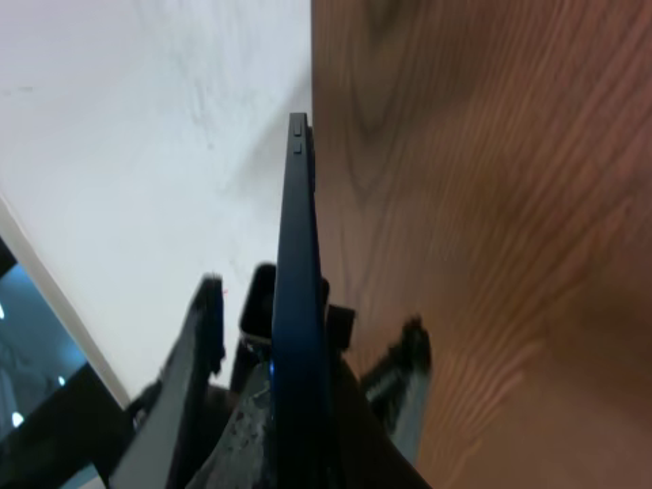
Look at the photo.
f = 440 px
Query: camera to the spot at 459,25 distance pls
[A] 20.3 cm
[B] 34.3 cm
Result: [B]
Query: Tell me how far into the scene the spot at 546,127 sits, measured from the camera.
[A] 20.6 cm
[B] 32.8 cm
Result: [B]
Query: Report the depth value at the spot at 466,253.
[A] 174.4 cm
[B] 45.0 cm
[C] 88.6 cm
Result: [B]
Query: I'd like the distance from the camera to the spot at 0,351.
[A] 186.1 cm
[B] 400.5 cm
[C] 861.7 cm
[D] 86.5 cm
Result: [A]
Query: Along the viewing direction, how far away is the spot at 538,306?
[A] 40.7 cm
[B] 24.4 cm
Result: [A]
